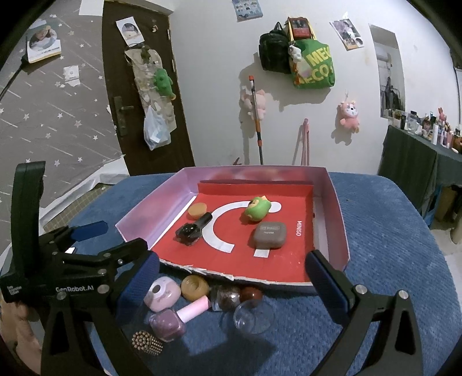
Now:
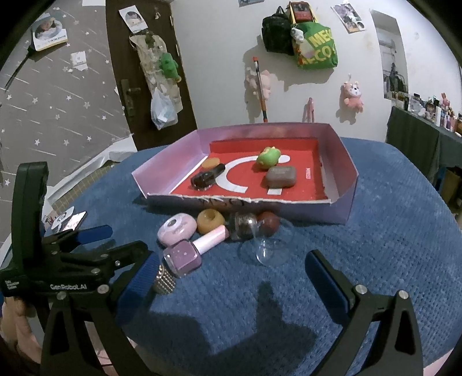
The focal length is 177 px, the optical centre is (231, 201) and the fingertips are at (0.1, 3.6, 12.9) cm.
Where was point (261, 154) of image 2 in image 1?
[250, 206]
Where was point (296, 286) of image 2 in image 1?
[273, 359]
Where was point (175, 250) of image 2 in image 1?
[160, 319]
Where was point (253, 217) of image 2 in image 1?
[235, 293]
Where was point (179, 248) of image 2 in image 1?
[164, 317]
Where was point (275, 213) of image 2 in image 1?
[259, 288]
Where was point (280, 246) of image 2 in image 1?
[262, 319]
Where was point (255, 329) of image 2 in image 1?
out of view
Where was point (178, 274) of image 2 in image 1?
[165, 340]
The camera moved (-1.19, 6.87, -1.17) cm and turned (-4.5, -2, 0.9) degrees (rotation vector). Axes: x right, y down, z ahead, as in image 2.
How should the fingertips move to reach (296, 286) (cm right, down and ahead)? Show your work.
Same point in image 1: (273, 359)
Lens distortion: too large to triangulate
Depth ~ 14.2 cm
Right of the camera ~ 6.0 cm
Down from the camera ~ 7.8 cm
From the fingertips = (right, down, depth) - fingertips = (6.0, 7.8, 14.2) - (0.1, 3.6, 12.9) = (5.9, 4.2, 1.3) cm
Between the fingers? no
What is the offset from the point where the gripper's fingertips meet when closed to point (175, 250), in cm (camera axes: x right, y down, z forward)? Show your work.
Same point in image 1: (160, 319)
Lens distortion: too large to triangulate
Depth ~ 18.1 cm
Right of the camera ~ -6.1 cm
Down from the camera ~ 5.3 cm
From the fingertips = (right, down, depth) - fingertips = (-6.1, 5.3, 18.1) - (0.1, 3.6, 12.9) = (-6.2, 1.7, 5.2) cm
Between the fingers? no
